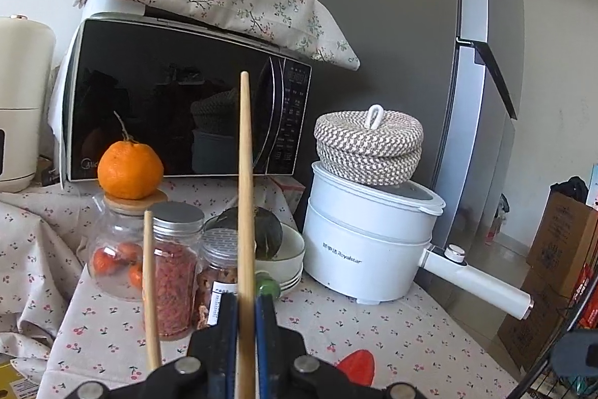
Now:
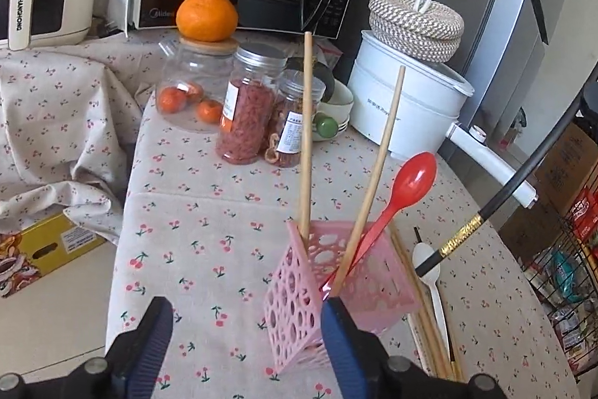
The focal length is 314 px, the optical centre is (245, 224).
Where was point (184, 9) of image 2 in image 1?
[103, 163]
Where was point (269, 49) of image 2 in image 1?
[188, 210]
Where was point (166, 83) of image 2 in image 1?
[96, 244]
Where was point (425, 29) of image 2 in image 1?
[377, 148]
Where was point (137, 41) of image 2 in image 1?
[76, 192]
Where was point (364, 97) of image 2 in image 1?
[319, 241]
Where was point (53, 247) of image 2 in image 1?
[3, 394]
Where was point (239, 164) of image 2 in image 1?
[165, 340]
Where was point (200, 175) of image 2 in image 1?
[119, 354]
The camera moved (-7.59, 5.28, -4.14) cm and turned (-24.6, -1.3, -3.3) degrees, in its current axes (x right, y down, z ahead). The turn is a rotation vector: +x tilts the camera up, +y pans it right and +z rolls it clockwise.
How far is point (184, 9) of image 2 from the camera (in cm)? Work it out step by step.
Match in image 1: (103, 163)
Lens distortion: too large to triangulate
Depth by eye ≈ 32.3 cm
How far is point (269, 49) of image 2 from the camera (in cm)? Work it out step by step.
Match in image 1: (188, 210)
Lens distortion: too large to triangulate
Depth by eye ≈ 31.6 cm
